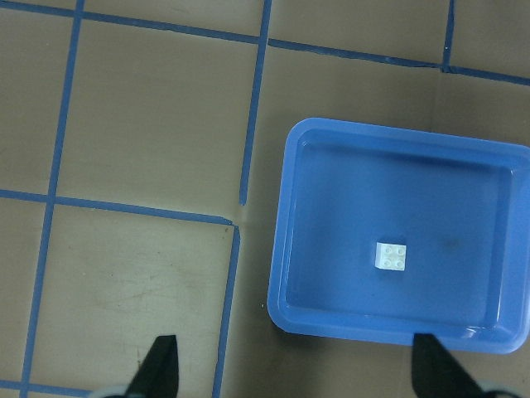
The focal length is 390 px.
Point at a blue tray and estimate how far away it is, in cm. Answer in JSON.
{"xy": [448, 196], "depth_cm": 49.7}
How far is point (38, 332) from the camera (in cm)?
47.3
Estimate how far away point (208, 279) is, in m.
0.48
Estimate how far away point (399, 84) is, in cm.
49.0
